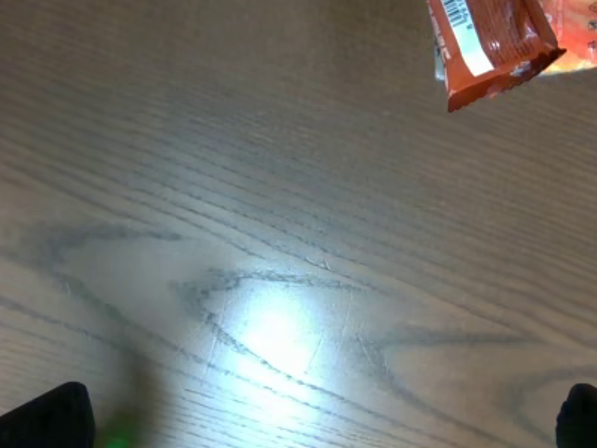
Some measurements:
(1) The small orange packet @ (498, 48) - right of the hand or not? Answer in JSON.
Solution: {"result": true}
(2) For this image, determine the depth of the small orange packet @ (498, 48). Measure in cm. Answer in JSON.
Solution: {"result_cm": 20}
